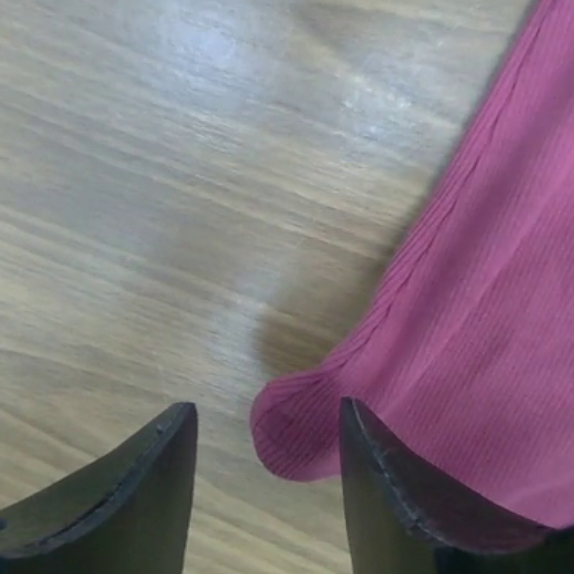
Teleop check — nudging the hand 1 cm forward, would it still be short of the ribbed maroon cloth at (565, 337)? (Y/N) Y
